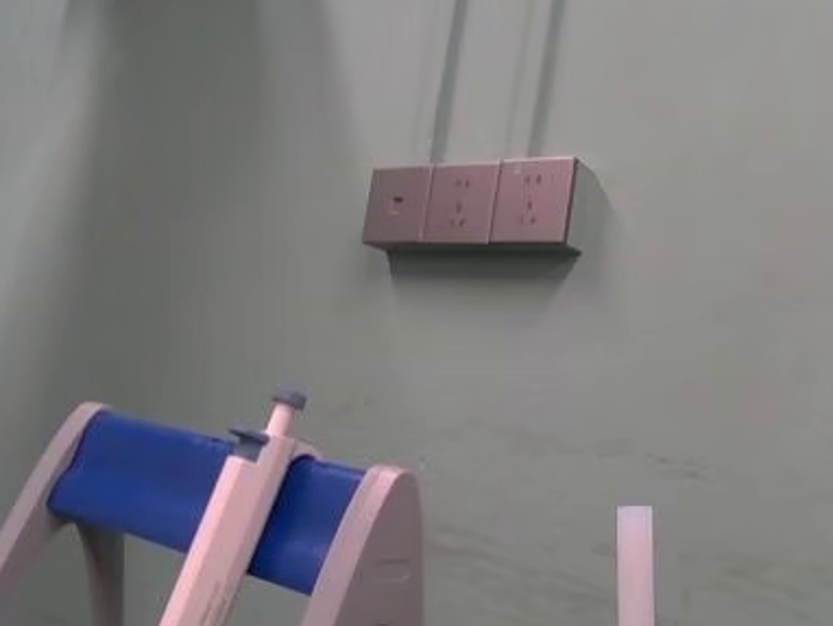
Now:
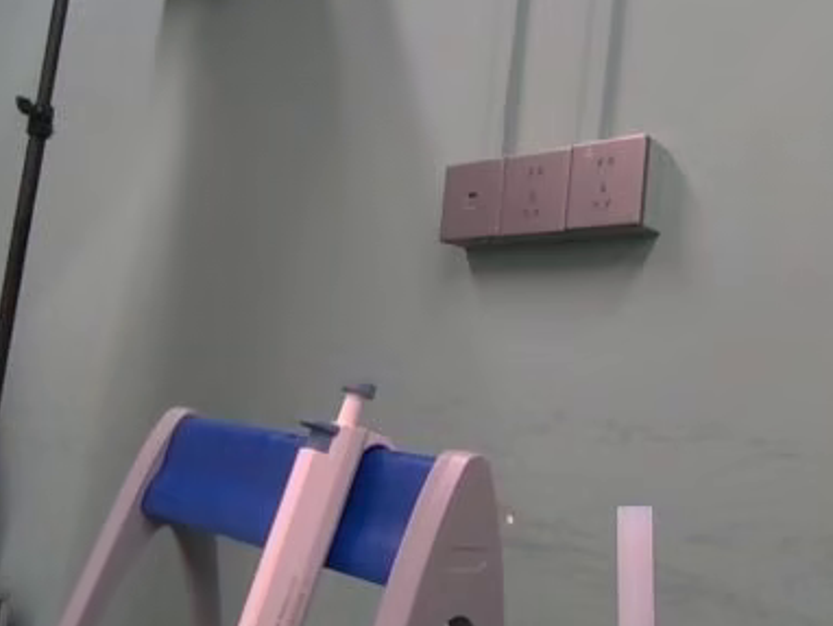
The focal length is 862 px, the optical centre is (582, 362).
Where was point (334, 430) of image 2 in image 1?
[264, 440]
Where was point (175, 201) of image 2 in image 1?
[78, 176]
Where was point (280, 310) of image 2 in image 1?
[188, 299]
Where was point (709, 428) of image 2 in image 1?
[619, 444]
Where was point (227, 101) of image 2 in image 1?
[142, 77]
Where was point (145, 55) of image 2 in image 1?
[51, 19]
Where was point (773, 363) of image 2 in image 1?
[682, 385]
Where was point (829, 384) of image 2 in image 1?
[734, 410]
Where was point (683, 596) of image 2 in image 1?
[585, 605]
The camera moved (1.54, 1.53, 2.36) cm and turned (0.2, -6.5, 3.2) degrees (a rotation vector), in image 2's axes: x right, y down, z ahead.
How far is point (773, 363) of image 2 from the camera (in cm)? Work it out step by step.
In image 1: (682, 385)
Lens distortion: small
Without the rotation = (682, 385) rotated by (-0.2, 6.5, -3.2) degrees = (784, 380)
Disparity in y = 380 − 363 = 17 px
Pixels from centre = 380 − 362 = 18 px
Depth = (focal length × move down − pixels from centre × move ahead) / disparity = (862 × 1.53 − 18 × 2.36) / 17 = (1318.86 − 42.48) / 17 = 1276.38 / 17 = 75.1 cm
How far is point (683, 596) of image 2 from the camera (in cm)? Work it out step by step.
In image 1: (585, 605)
Lens distortion: small
Without the rotation = (585, 605) rotated by (-0.2, 6.5, -3.2) degrees = (697, 607)
Disparity in x = 697 − 683 = 14 px
Pixels from centre = 697 − 582 = 115 px
Depth = (focal length × move right − pixels from centre × move ahead) / disparity = (862 × 1.54 − 115 × 2.36) / 14 = (1327.48 − 271.4) / 14 = 1056.08 / 14 = 75.4 cm
